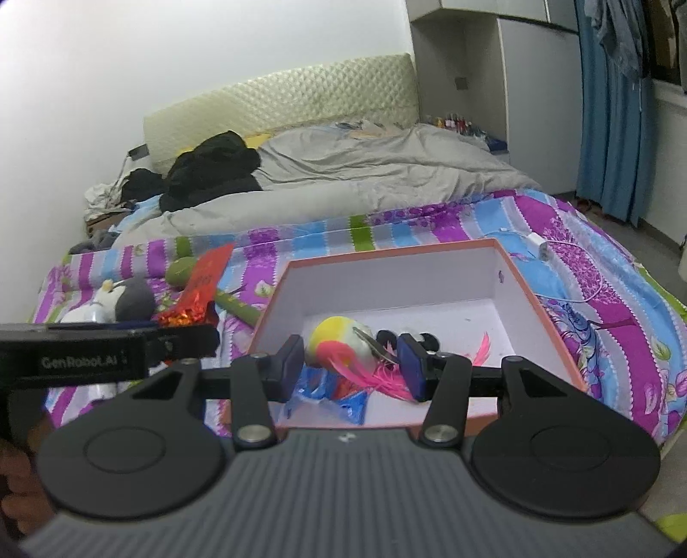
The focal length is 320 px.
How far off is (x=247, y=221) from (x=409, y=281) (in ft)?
1.57

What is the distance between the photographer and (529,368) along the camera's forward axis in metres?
0.09

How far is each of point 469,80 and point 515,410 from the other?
2314 millimetres

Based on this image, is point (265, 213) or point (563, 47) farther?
point (563, 47)

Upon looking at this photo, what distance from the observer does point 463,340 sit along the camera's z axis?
0.44 metres

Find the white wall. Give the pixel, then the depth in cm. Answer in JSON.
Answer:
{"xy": [215, 56], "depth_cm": 160.3}

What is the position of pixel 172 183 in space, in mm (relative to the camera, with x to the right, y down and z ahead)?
(-680, -329, 1078)

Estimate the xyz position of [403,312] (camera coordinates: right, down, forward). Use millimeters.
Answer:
(93, 73, 521)

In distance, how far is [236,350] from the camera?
511mm

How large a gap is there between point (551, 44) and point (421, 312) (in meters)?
2.04

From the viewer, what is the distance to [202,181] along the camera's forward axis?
42.65 inches

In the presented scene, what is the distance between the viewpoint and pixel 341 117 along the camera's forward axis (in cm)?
183.6

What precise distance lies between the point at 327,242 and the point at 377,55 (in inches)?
66.27

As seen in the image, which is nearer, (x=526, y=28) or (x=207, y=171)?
(x=207, y=171)

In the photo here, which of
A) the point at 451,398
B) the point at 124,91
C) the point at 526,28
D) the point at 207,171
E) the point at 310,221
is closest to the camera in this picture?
the point at 451,398

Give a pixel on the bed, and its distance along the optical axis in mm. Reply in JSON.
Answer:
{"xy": [601, 292], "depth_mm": 431}

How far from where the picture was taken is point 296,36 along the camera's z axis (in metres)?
1.62

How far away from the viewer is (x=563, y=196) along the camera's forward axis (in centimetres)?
191.1

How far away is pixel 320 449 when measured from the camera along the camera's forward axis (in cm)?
5.7
